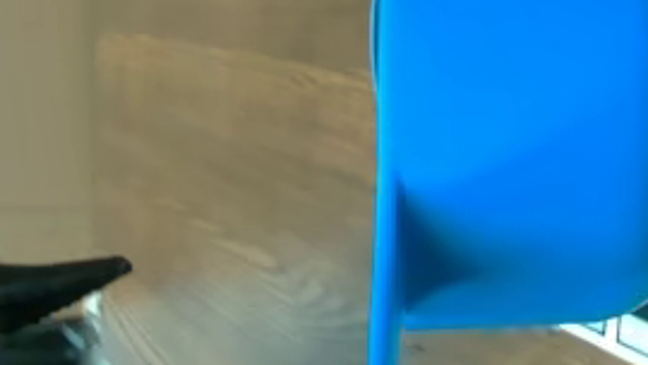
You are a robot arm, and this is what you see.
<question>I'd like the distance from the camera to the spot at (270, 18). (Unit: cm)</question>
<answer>63</answer>
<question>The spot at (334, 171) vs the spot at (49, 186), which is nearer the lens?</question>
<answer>spot at (334, 171)</answer>
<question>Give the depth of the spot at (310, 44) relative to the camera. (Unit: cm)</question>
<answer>58</answer>
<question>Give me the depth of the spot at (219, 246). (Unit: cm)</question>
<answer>74</answer>
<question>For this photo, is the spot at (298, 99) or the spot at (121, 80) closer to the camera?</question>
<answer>spot at (298, 99)</answer>
